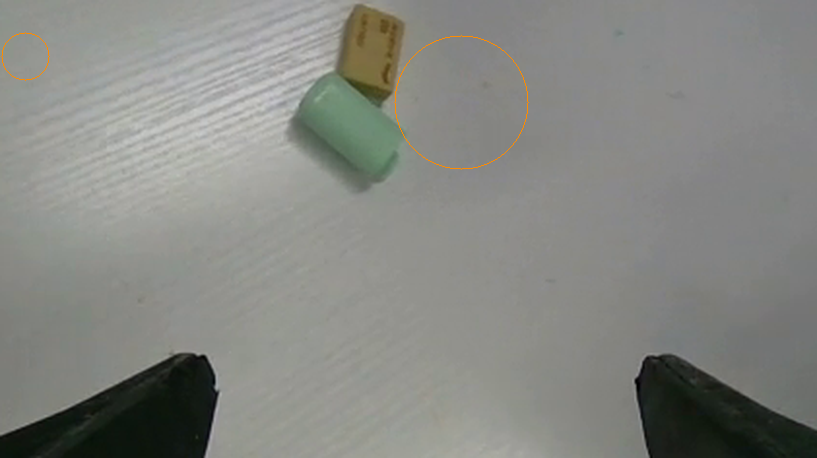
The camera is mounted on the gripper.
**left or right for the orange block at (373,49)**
Left

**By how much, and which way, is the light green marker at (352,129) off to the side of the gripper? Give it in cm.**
Left by 3.3 centimetres

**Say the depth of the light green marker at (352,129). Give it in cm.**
Approximately 29.4 centimetres

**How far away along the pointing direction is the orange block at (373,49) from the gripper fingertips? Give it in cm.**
Approximately 18.6 centimetres

